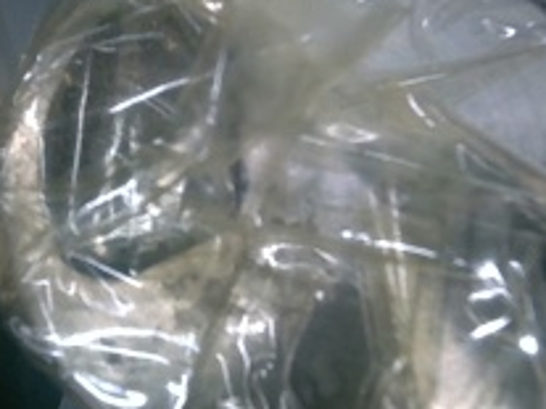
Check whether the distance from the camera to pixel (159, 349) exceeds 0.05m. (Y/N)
Y
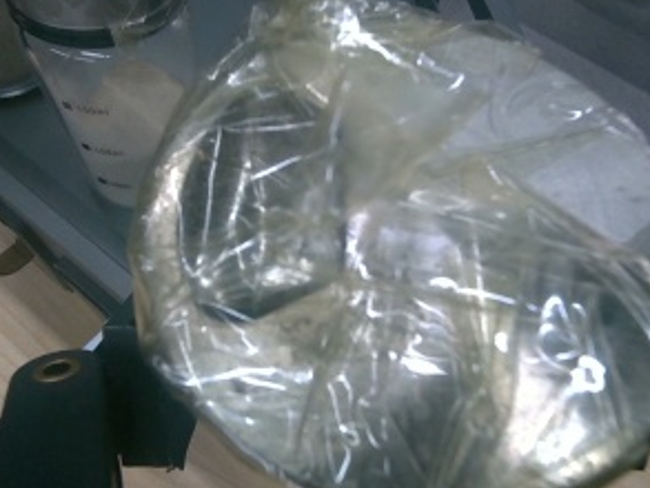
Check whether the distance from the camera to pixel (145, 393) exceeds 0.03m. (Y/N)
Y
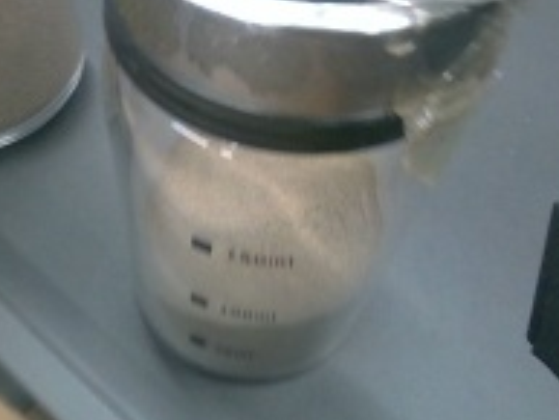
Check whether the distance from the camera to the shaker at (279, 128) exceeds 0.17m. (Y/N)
N
